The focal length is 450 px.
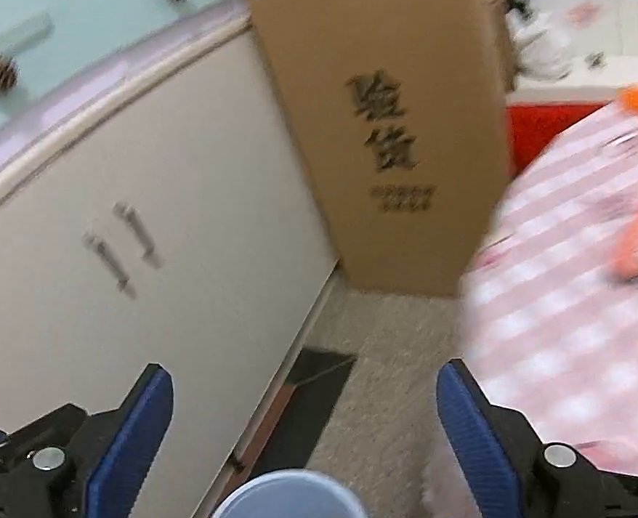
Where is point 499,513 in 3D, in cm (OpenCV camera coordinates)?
(3.4, 4.8, 7.0)

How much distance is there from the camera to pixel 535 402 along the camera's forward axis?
14.5cm

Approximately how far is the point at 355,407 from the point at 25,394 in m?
0.690

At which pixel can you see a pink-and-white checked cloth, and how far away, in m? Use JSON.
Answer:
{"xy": [594, 328], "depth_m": 0.159}

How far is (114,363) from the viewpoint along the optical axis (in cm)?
61.9

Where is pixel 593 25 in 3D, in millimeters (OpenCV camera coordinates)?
(869, -725, 1073)

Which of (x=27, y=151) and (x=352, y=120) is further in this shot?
(x=352, y=120)

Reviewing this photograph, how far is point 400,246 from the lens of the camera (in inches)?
42.30

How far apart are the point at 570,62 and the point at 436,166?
64.8 centimetres

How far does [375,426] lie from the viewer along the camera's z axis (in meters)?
0.913

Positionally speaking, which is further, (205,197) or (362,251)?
(362,251)

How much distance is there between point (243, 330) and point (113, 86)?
0.541m

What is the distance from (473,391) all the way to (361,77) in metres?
0.811

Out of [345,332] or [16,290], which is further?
[345,332]

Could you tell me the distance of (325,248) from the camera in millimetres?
1184

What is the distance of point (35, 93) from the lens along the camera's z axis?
21.77 inches

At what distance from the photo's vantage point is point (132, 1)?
0.676 meters

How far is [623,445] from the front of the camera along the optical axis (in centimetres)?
11.9
